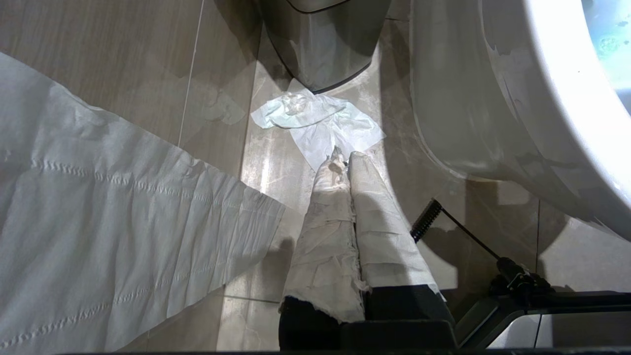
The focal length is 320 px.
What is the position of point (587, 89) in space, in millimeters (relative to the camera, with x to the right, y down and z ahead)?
(201, -67, 229)

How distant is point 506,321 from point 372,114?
0.436m

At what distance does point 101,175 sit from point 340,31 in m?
0.424

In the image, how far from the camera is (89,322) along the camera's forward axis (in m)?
0.130

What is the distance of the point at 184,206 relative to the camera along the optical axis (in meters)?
0.198

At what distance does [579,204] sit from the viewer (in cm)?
26.7

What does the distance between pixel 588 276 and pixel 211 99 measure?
79.1cm

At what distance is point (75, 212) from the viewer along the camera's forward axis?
0.370 ft

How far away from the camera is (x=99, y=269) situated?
130mm

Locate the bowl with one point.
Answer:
(493, 99)

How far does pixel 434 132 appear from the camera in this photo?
2.048ft

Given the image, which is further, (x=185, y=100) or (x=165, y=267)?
(x=185, y=100)

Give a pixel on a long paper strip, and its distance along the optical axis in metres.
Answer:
(99, 222), 0.125 metres

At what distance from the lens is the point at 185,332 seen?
0.459m

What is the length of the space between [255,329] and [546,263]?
60.0 centimetres

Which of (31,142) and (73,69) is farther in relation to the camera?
(73,69)

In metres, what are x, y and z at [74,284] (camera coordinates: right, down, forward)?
(-0.088, 0.038, 0.118)

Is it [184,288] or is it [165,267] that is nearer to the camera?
[165,267]

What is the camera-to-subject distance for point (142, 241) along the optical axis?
0.158m
